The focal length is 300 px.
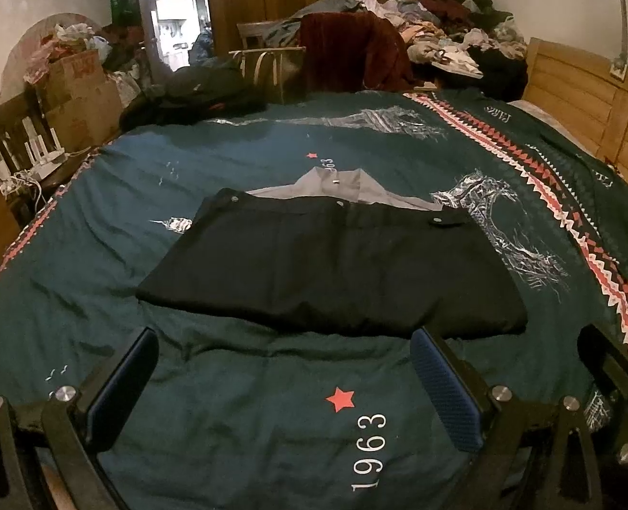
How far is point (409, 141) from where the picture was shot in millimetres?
790

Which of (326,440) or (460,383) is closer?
(460,383)

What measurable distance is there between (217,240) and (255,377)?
8.94 inches

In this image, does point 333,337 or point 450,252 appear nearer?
point 333,337

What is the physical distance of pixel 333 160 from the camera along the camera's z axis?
0.693 metres

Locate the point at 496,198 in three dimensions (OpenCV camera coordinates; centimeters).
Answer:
(41.6, -12.4, 56.6)

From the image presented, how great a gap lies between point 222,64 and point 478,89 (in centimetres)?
123.5

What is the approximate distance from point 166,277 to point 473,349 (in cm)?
43.1

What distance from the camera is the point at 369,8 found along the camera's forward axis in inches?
49.56

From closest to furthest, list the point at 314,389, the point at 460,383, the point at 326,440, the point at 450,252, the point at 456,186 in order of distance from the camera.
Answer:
the point at 460,383, the point at 326,440, the point at 314,389, the point at 450,252, the point at 456,186

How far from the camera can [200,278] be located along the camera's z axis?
14.92 inches

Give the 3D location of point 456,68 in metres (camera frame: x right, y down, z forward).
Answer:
(0.780, -0.964, 1.194)

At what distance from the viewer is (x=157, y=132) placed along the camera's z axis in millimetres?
846

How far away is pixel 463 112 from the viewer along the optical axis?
100.6 centimetres

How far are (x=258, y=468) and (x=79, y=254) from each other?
46.5 cm

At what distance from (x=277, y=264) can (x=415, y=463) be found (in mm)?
307

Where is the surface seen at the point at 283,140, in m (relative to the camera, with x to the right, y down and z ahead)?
(-0.082, -0.321, 0.786)

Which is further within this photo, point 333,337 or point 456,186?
point 456,186

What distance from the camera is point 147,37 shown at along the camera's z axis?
151.4cm

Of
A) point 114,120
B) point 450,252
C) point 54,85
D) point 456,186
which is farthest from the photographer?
point 114,120

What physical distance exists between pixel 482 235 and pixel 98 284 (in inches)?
25.20

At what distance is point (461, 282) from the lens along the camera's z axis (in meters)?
0.386

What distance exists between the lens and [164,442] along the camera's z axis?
0.237m
